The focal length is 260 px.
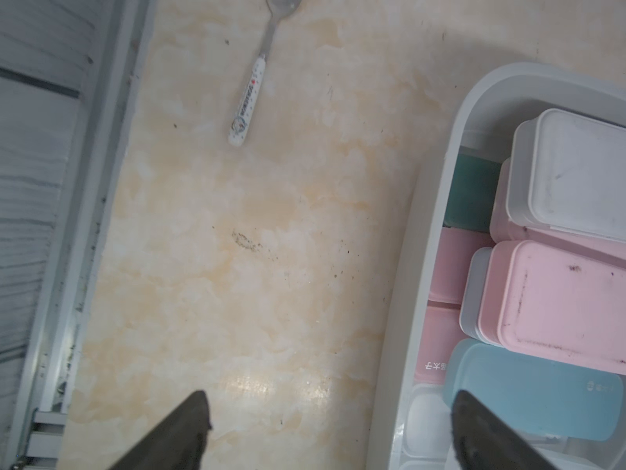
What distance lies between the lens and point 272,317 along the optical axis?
25.5 centimetres

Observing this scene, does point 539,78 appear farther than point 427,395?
No

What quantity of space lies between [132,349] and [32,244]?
13.2 cm

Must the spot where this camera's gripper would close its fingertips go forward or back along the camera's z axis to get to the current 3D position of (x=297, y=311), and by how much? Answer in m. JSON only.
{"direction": "forward", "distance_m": 0.166}

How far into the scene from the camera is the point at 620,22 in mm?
330

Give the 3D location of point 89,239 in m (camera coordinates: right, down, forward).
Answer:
(-0.208, 0.005, 0.253)

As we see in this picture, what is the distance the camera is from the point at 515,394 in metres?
0.255

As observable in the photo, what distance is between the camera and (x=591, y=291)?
0.220 metres

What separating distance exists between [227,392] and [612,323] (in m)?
0.358

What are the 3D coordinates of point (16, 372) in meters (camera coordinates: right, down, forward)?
(-0.285, 0.123, 0.257)

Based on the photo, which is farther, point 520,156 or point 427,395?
point 427,395

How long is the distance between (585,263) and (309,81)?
299mm

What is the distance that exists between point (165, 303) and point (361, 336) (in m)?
0.192

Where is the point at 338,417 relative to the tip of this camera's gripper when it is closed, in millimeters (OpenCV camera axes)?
(23, 120, 168)

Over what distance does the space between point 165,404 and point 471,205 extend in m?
0.346

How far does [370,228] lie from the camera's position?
276mm

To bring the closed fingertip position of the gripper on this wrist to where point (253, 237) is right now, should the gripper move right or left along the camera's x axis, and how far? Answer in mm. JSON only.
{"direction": "left", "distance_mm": 60}

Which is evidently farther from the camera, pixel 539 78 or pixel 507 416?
pixel 507 416

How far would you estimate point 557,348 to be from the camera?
0.212 meters

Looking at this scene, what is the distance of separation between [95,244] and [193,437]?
0.791ft

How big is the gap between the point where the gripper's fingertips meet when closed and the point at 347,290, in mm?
179

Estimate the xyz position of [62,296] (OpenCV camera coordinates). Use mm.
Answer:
(-241, 56, 259)

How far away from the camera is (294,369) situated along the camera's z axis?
0.255 meters

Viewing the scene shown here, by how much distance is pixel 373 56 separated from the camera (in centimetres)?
28.5

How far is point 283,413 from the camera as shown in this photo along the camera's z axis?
0.251m
